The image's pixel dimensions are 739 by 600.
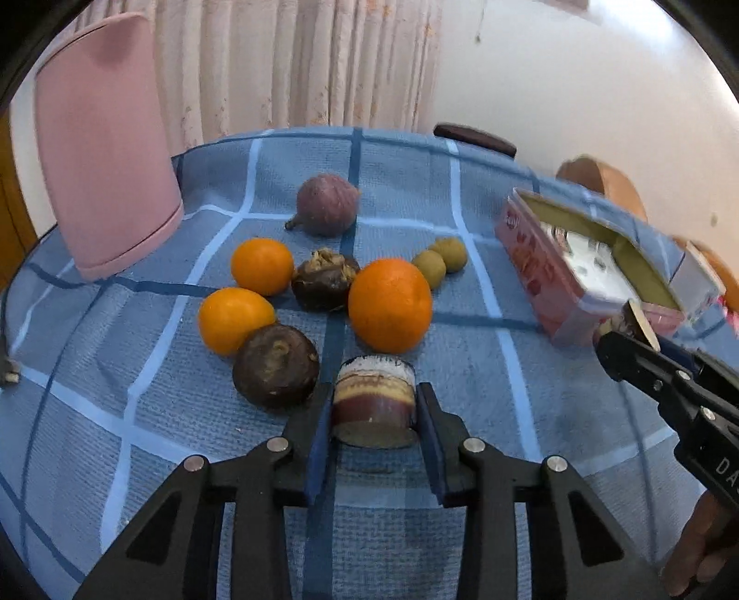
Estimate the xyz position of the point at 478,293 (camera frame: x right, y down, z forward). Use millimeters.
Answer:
(75, -17, 191)

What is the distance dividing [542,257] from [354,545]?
0.21m

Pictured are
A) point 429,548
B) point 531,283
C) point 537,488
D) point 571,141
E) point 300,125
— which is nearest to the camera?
point 537,488

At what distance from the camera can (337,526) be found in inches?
3.56

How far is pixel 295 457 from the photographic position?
74 millimetres

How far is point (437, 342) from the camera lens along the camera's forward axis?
15.9 centimetres

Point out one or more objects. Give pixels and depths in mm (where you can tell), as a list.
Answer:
- tall pink container [106,148]
- dark round fruit [275,364]: 114 mm
- purple fruit [327,203]: 187 mm

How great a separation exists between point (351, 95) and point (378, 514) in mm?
1617

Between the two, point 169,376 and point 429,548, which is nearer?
point 429,548

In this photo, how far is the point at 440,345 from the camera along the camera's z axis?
15.8cm

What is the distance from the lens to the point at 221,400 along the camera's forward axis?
0.12 metres

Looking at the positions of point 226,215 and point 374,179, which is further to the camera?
point 374,179

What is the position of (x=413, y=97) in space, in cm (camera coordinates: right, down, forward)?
(30.7, -164.2, 162.7)

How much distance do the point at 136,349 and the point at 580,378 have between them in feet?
0.93

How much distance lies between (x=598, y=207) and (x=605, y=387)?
0.921 feet

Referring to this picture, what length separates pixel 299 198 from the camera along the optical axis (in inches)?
7.58

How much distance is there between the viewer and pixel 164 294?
158 millimetres

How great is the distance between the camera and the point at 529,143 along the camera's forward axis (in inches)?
70.03
